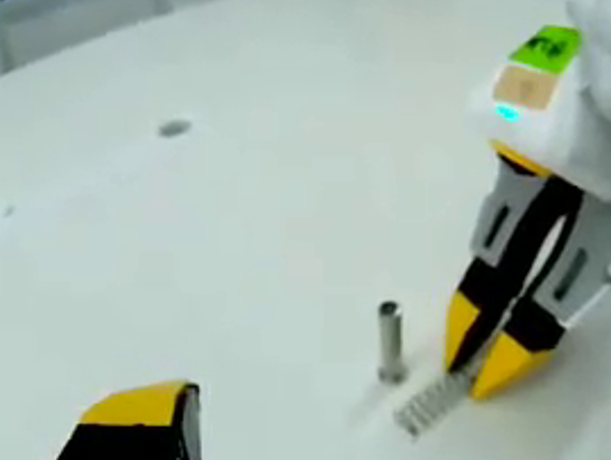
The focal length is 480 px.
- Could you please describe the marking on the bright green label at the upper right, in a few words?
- Dark handwritten-looking marks
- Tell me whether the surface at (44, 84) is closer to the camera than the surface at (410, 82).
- no
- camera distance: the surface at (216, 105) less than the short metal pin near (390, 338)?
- no
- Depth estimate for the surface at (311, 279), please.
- Roughly 329 mm from the viewpoint.
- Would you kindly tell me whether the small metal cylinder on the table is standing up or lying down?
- The small metal cylinder is standing upright on the table.
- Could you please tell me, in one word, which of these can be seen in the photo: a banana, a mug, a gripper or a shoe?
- Gripper
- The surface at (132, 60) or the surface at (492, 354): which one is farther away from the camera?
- That's the surface at (132, 60).
